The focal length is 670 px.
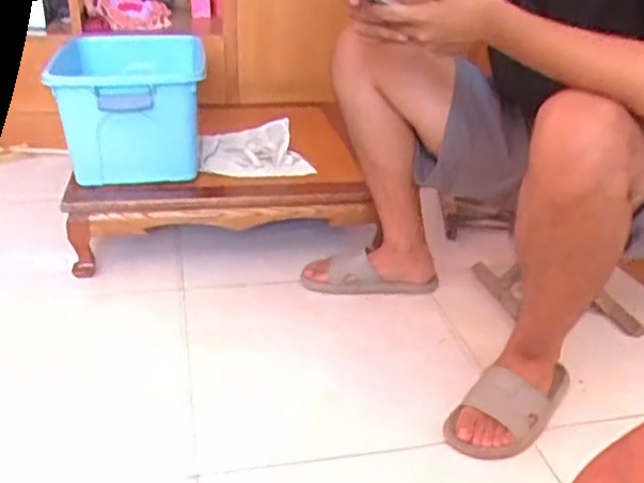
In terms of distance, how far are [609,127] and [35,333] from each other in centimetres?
113.4

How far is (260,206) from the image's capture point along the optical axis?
4.588 feet

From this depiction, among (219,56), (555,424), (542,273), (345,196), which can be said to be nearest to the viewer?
(542,273)

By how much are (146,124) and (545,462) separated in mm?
954

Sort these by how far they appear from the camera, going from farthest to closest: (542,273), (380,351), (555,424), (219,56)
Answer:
(219,56) → (380,351) → (555,424) → (542,273)

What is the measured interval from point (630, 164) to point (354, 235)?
0.726 meters

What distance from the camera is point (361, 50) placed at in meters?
1.091

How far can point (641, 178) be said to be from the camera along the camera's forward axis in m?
0.856

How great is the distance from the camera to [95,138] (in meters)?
1.346

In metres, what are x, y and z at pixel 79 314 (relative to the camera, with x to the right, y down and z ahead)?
(-0.498, 0.150, 1.383)

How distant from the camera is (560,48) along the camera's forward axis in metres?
0.875

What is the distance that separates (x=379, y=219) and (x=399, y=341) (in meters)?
0.276

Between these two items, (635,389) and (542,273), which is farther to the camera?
(635,389)

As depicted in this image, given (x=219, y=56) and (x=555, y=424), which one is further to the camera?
(x=219, y=56)

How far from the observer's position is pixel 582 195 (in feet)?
2.542

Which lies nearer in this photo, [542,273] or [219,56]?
[542,273]

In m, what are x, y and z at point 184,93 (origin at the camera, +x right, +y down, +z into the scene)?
(-0.274, -0.294, 1.338)

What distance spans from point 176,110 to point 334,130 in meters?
0.808

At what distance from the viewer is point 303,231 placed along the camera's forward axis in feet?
4.787

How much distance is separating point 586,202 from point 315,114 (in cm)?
139.8

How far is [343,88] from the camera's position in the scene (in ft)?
4.077

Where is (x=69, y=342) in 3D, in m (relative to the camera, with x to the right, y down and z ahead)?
(-0.506, 0.203, 1.352)

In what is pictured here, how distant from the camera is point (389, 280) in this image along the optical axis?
1372 millimetres
